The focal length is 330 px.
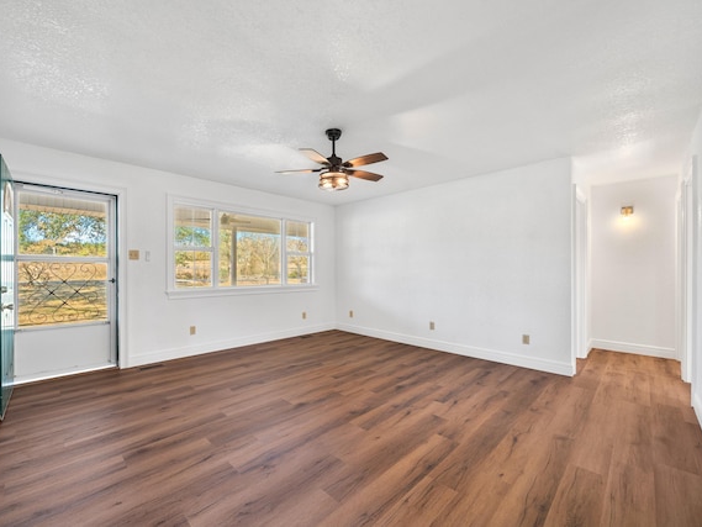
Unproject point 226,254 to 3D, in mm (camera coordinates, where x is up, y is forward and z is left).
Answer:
(137, 4974, 1915)

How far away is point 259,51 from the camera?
1.89 metres

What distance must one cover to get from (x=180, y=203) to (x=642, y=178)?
628 centimetres

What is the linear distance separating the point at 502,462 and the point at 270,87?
2.90 metres

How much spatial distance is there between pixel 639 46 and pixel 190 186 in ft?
15.2

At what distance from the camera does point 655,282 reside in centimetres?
463

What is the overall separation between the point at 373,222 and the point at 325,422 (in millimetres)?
3880

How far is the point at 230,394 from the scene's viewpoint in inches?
124

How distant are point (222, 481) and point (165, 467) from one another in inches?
16.4

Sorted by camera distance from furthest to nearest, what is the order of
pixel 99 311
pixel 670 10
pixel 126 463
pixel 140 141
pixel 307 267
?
pixel 307 267 > pixel 99 311 > pixel 140 141 > pixel 126 463 > pixel 670 10

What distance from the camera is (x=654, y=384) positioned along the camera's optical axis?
3528 mm

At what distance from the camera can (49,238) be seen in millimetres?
3556

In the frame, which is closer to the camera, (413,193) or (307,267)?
(413,193)

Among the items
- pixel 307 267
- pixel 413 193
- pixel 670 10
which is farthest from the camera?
pixel 307 267

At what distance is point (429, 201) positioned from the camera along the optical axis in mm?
5087

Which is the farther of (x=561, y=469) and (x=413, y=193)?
(x=413, y=193)

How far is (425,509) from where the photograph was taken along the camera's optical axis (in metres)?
1.70

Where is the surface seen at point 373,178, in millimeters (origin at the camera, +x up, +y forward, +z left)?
(862, 3338, -216)

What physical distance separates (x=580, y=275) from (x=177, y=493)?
484cm

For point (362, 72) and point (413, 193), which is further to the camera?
point (413, 193)

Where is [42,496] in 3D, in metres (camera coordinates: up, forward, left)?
(-1.25, 1.71, 1.65)

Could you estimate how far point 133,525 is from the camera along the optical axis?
1.53 metres

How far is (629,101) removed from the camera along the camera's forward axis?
253 cm
